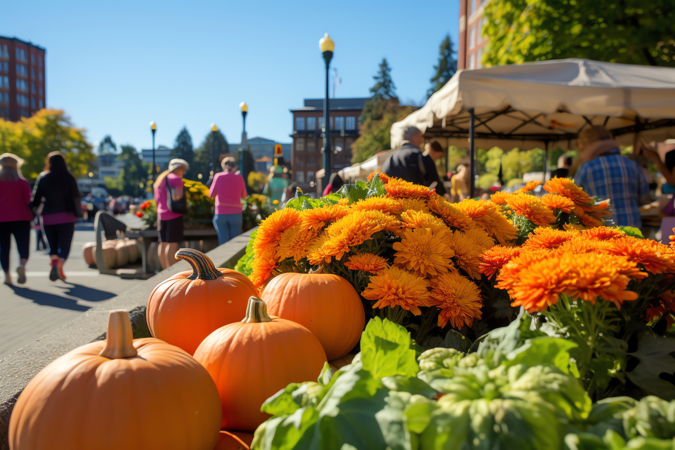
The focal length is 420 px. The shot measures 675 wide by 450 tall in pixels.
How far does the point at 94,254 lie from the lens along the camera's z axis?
347 inches

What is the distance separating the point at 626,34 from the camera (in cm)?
812

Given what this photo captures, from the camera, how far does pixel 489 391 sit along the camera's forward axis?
1.63ft

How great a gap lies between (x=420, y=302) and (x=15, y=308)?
19.7 feet

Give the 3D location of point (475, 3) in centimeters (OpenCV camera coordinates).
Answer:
(1389, -2222, 4175)

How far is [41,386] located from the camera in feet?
2.59

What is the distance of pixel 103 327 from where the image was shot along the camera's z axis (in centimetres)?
154

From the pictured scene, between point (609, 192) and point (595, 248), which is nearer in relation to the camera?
point (595, 248)

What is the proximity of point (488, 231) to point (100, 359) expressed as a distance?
126 cm

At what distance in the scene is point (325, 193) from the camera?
295 inches

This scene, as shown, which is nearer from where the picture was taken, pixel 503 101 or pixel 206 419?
pixel 206 419

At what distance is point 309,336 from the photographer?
106 cm

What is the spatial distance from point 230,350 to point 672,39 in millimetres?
10306

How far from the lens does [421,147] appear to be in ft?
32.5

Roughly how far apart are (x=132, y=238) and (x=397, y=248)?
920 cm

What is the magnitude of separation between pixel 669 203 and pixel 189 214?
767cm

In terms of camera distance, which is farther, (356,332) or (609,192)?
(609,192)

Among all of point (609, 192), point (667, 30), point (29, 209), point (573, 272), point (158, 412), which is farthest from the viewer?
point (667, 30)

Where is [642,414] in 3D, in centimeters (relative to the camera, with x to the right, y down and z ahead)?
(34, 21, 46)

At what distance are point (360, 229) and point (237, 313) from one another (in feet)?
1.53

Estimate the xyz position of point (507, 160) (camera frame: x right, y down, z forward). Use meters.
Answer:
(16.46, -6.25, 40.28)

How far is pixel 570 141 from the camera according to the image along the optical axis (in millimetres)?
8117

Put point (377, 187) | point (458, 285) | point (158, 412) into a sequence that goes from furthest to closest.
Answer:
point (377, 187), point (458, 285), point (158, 412)
